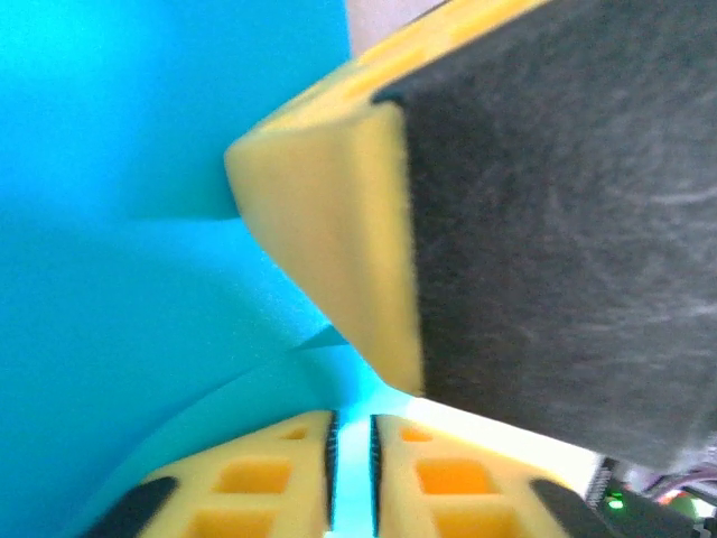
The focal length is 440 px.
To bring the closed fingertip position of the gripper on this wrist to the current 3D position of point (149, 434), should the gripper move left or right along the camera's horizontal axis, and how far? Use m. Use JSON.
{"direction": "left", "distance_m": 0.032}

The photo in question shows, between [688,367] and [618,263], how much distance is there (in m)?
0.015

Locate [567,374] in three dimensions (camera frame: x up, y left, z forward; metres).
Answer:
(-0.011, -0.023, 0.046)

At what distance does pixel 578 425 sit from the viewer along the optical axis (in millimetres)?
51

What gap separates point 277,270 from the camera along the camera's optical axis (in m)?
0.081

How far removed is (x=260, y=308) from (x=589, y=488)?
0.377 m

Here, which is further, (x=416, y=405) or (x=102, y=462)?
(x=416, y=405)

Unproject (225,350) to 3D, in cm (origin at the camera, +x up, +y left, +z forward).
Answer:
(-1.3, 2.2, 7.6)

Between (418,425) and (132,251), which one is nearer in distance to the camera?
(132,251)

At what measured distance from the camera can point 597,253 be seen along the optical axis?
1.46 inches

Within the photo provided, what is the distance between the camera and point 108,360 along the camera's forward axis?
6.2cm

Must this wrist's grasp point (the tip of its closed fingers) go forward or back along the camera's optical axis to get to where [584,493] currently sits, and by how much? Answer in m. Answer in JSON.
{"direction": "forward", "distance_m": 0.247}

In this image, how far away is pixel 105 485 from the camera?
0.065m

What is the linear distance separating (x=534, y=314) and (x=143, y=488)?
56mm

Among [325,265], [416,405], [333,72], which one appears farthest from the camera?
[416,405]

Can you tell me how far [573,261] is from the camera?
0.038 metres

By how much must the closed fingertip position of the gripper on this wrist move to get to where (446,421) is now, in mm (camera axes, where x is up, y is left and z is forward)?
(-14, -30, 50)

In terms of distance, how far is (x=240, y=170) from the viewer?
62 millimetres

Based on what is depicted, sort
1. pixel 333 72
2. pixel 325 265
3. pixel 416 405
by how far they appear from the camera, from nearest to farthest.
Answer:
1. pixel 325 265
2. pixel 333 72
3. pixel 416 405

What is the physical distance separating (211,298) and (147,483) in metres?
0.028

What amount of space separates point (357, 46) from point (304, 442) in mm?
75

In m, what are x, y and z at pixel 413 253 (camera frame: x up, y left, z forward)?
(0.002, -0.006, 0.041)

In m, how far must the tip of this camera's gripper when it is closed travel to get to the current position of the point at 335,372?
0.013

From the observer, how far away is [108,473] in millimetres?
65

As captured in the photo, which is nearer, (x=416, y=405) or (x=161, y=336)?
(x=161, y=336)

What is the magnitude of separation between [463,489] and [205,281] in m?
0.054

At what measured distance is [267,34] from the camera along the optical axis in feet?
0.228
